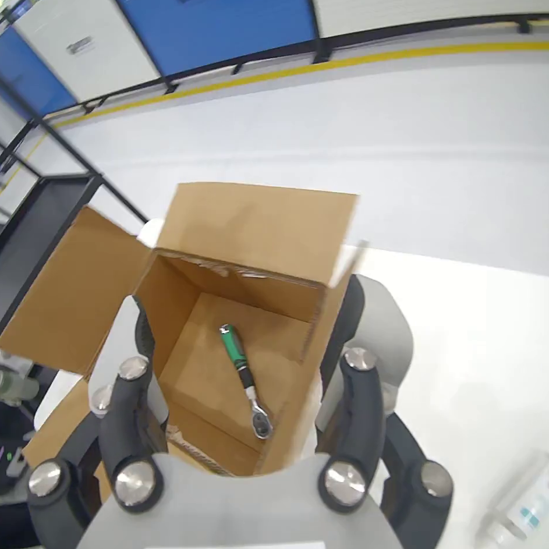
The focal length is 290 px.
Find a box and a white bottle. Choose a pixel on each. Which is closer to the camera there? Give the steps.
Box: at (253, 259), depth ≈ 37.5 cm
White bottle: at (520, 513), depth ≈ 27.6 cm
Compare the depths: 27.6 < 37.5
Closer: white bottle
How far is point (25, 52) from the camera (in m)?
2.63
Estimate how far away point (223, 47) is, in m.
2.17
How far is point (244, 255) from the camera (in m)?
0.38
